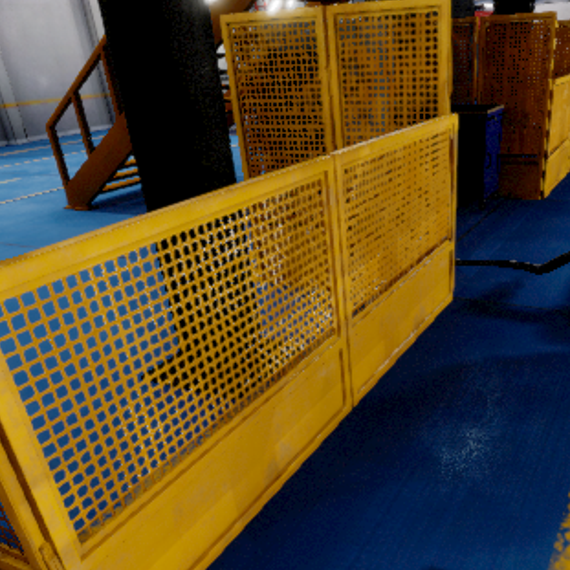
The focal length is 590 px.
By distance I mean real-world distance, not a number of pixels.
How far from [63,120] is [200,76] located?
63.1 ft

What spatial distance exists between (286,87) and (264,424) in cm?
337

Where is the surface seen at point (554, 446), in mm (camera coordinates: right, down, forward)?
(1490, 887, 2954)

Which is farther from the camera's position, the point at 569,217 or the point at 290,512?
the point at 569,217

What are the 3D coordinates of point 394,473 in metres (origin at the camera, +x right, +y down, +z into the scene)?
(0.58, 1.00, 2.93)

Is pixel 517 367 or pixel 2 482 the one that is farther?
pixel 517 367

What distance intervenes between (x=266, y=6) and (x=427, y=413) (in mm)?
24876

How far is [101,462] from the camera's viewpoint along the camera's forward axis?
11.1 ft

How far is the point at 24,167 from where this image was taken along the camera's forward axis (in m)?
15.1

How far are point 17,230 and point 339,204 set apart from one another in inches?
281

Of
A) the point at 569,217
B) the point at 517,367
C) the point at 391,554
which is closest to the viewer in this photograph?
the point at 391,554

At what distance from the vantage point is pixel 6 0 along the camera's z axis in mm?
19857

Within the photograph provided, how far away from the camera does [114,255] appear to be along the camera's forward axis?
2039 millimetres

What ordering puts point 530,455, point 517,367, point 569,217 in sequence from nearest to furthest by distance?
point 530,455 → point 517,367 → point 569,217

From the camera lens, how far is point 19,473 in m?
1.78

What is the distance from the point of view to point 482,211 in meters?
7.89

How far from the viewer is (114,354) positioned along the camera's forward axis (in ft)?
6.77

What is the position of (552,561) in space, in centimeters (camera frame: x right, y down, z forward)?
(115, 118, 221)

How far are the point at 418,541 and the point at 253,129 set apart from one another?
440 centimetres

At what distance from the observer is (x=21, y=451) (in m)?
1.76

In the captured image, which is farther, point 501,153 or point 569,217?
point 501,153

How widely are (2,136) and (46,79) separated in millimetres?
2454

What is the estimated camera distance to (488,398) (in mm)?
3502
